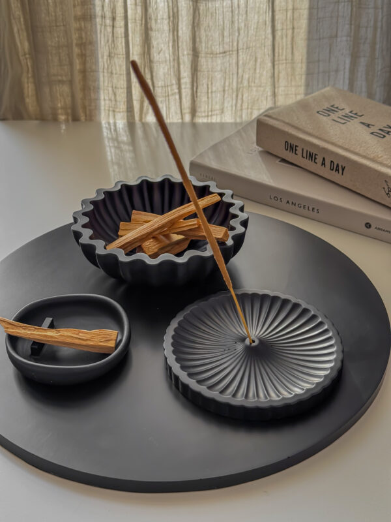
**closer one? the small black oval dish at (70,357) / the black scalloped bowl at (158,202)**
The small black oval dish

**How far do you reckon the bundle of palo santo sticks at (166,230) is from the pleated disc plate at (257,365)? Roughly is fine.**
Approx. 16 centimetres

**the depth at pixel (110,375)? Roughly is fine.**
Approx. 69 centimetres

**The bundle of palo santo sticks at (166,230) and pixel (366,187): how much farther off is the second one? Roughly is fine.**
Approx. 12 centimetres

